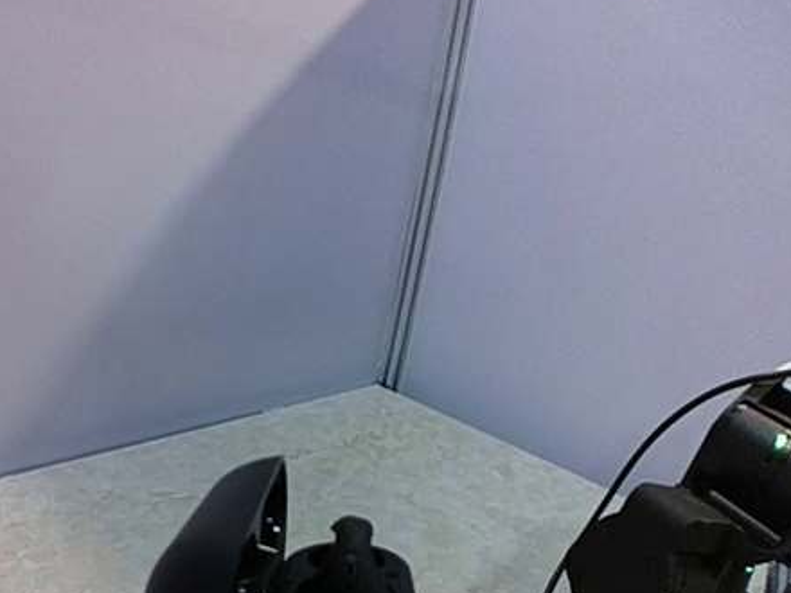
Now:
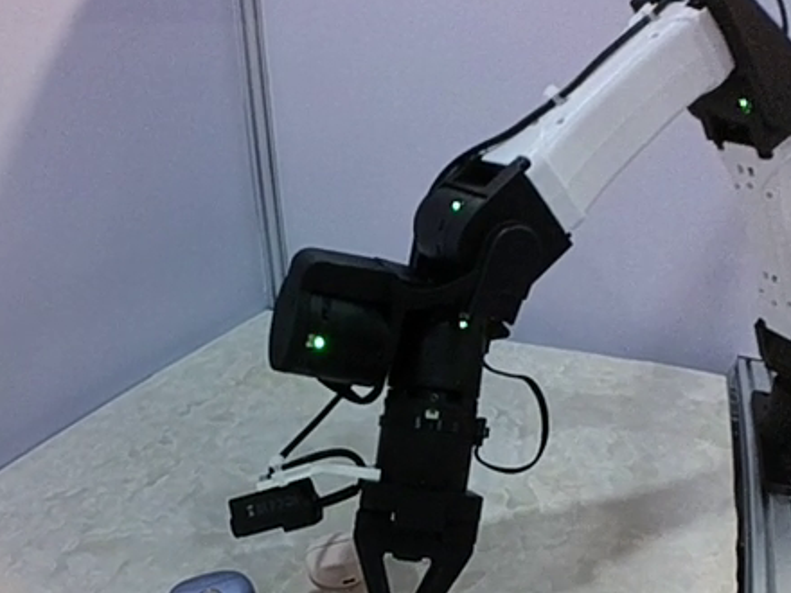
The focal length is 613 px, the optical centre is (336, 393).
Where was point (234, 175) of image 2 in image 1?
[388, 253]
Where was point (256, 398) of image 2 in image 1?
[360, 464]
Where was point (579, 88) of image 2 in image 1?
moved
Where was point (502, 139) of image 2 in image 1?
moved
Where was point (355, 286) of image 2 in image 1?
moved
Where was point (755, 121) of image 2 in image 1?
moved
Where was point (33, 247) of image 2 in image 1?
[205, 261]
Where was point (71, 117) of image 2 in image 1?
[273, 156]
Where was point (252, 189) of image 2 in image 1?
[399, 270]
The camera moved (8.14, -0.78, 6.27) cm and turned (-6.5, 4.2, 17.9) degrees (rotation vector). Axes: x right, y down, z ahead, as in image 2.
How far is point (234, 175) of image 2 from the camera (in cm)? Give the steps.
Same point in image 1: (388, 253)
Lens distortion: too large to triangulate
Depth: about 90.3 cm
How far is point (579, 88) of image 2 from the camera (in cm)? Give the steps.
Same point in image 1: it moved, so can't triangulate
Depth: about 31.4 cm
